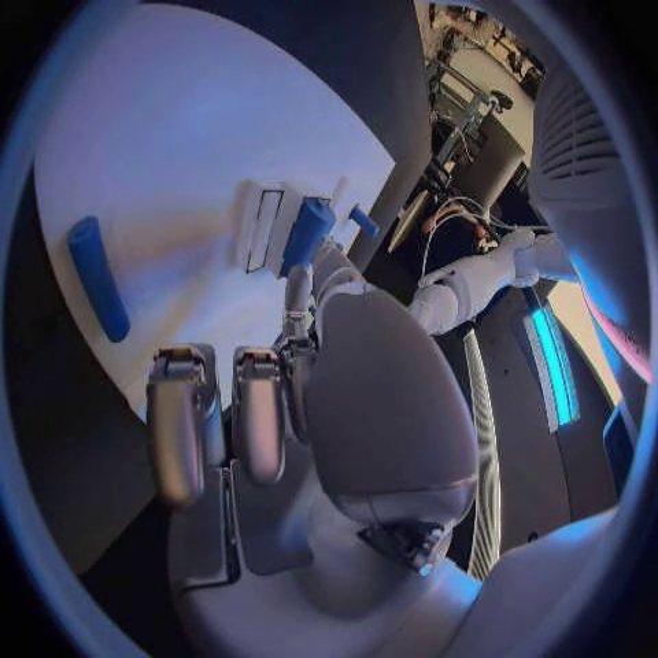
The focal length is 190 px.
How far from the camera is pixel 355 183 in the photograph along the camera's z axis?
0.636 feet

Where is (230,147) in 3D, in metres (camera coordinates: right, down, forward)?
(-0.047, -0.073, 0.070)

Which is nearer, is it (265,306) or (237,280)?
(237,280)

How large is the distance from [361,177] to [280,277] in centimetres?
14.4

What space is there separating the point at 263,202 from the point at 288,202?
21 millimetres

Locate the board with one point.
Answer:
(152,124)

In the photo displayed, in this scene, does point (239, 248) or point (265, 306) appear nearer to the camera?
point (239, 248)

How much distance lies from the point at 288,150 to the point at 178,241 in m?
0.08

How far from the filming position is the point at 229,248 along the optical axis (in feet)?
0.37

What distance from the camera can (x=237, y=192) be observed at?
0.09 metres

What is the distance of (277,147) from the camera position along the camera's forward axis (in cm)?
9.1

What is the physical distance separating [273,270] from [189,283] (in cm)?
7.0

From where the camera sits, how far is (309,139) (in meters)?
0.10

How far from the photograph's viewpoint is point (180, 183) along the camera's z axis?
60 millimetres

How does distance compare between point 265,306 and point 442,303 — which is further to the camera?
point 442,303

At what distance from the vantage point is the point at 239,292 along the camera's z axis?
15.3 centimetres

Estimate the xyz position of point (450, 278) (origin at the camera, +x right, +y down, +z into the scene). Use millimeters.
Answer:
(268, -84, 336)

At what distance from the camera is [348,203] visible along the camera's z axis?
21.3cm
